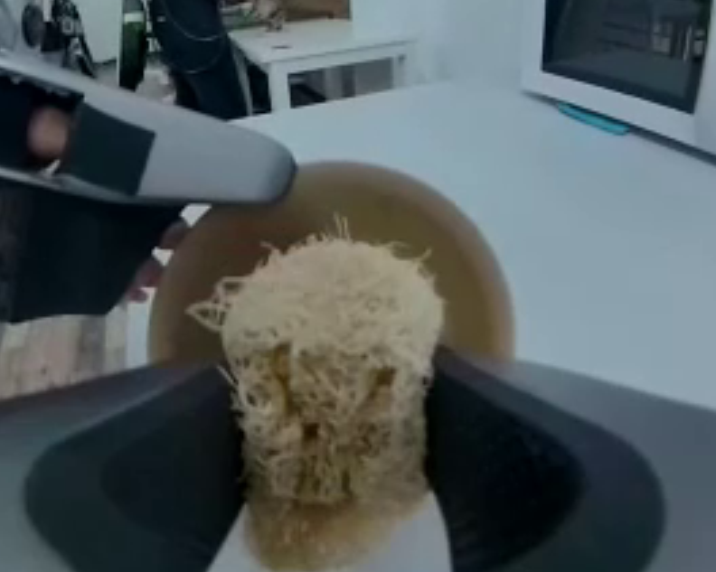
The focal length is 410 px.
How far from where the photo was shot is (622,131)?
496mm

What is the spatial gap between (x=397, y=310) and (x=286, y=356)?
28mm

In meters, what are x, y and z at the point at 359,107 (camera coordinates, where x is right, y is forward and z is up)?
(0.004, 0.641, 0.296)

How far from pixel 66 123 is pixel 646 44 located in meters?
0.61

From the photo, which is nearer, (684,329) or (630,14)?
(684,329)

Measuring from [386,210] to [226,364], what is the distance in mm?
81

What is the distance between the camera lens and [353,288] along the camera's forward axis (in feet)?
0.33

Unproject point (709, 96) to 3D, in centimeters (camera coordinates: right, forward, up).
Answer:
(42.0, 36.5, 18.7)

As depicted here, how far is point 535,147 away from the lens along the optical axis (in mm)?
483

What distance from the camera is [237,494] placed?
4.02 inches

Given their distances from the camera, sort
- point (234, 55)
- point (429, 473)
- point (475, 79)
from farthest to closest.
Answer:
point (234, 55), point (475, 79), point (429, 473)

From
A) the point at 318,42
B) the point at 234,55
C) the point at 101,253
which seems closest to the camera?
the point at 101,253

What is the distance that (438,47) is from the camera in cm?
144.1

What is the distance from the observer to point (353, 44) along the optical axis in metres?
1.18

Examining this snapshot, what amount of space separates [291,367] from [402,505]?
0.158 ft

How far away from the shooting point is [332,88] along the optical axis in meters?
2.06

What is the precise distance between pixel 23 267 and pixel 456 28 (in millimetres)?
1591

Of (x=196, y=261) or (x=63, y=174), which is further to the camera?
(x=196, y=261)

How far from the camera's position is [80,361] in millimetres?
1282

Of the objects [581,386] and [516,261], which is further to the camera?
[516,261]

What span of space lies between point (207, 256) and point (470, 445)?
0.10 meters

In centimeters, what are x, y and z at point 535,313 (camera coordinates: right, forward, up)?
(12.3, 28.5, -2.3)

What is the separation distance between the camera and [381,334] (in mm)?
96
